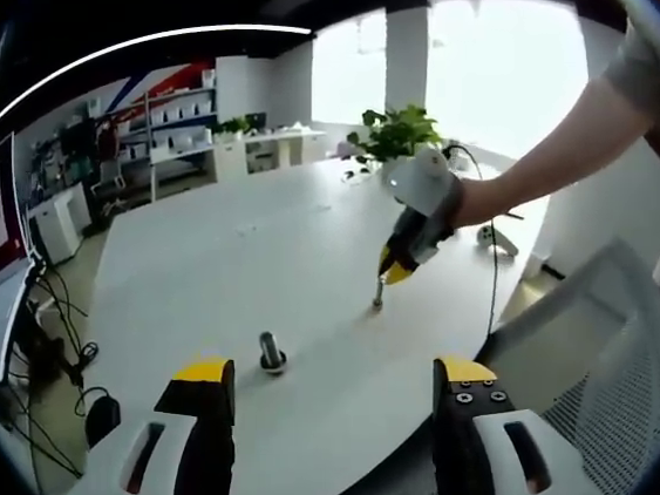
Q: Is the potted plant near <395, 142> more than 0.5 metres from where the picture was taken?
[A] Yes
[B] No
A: [A] Yes
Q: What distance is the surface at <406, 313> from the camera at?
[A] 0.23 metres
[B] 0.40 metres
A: [B] 0.40 metres
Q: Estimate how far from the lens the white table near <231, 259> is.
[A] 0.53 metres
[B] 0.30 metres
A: [A] 0.53 metres
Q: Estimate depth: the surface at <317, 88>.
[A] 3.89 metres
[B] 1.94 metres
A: [A] 3.89 metres
